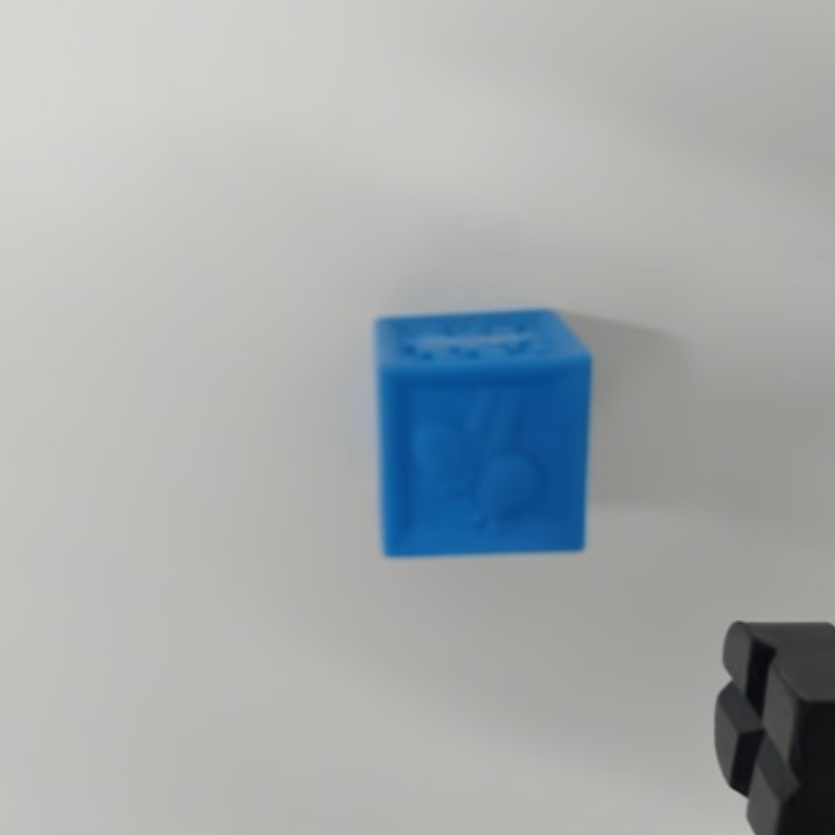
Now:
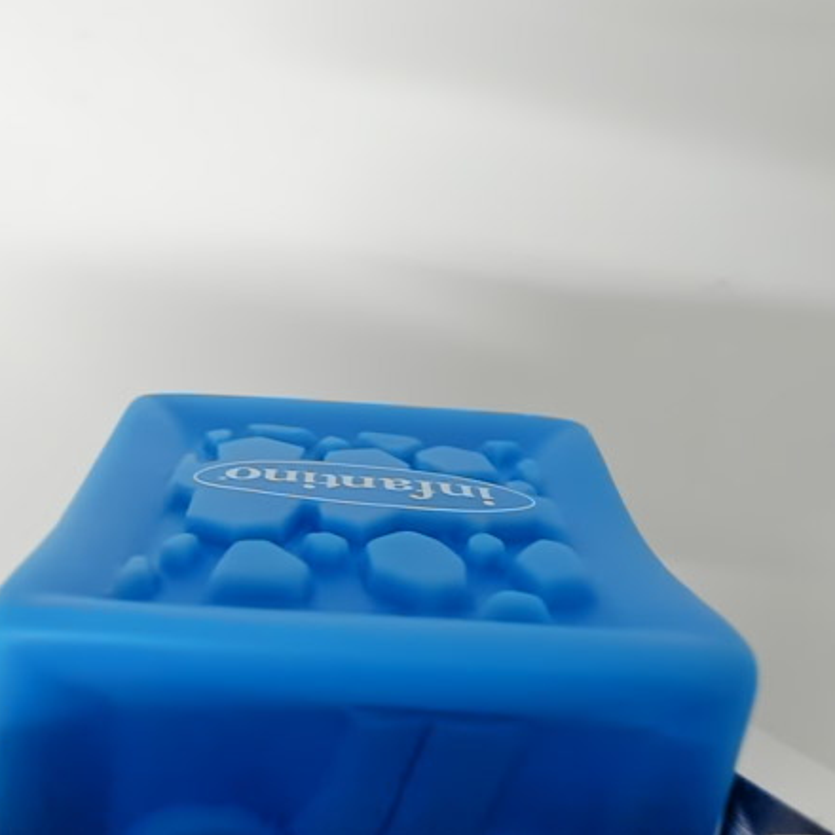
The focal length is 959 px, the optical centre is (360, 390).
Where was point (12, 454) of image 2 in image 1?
out of view
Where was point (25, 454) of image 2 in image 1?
out of view
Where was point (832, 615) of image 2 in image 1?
hidden
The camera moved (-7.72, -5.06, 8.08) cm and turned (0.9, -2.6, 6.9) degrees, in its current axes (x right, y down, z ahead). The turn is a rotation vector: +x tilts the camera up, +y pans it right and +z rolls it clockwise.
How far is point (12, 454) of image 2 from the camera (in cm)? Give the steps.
In image 1: out of view, so can't triangulate
Depth by eye ≈ 20.5 cm
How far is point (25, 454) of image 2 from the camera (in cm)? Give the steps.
In image 1: out of view, so can't triangulate
Depth by eye ≈ 20.5 cm
